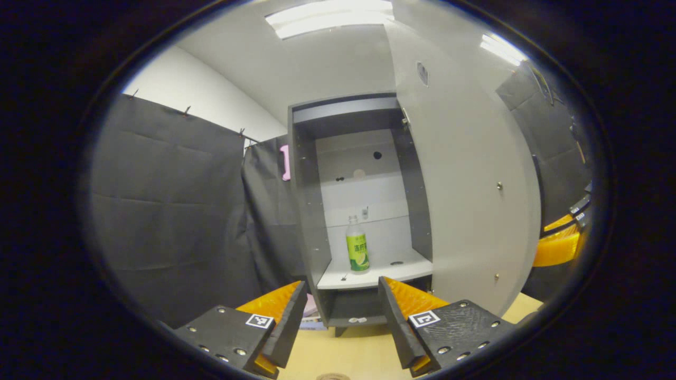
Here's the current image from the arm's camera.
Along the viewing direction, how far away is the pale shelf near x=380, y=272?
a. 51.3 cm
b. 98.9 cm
a.
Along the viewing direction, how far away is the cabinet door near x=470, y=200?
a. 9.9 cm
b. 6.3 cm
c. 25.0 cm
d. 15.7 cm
c.
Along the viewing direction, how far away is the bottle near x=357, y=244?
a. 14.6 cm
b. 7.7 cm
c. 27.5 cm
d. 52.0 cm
d.
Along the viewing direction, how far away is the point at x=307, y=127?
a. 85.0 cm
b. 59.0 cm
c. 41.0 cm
b.
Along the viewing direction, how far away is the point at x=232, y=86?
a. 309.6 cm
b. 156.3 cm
b.
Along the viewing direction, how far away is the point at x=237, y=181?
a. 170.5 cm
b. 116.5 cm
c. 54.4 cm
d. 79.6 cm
b.
